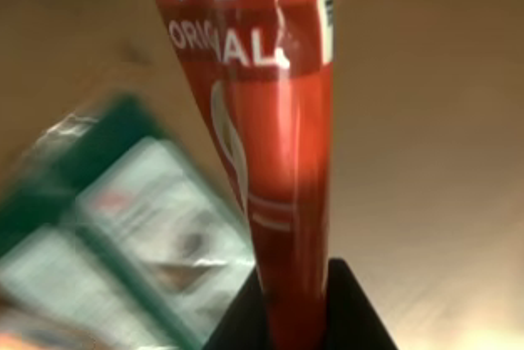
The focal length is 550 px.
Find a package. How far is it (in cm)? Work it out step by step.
Position in the image: (109, 243)
Endpoints: (56, 320), (190, 164)
Span in the image = sqrt((190 - 56)**2 + (320 - 164)**2) = 206 px
Actual span ~ 12.3 cm
Depth = focal length * actual span / span in the image = 550 * 12.3 / 206 = 32.8 cm
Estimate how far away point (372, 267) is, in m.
0.35
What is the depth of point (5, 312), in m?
0.33
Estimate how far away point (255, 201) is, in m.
0.06
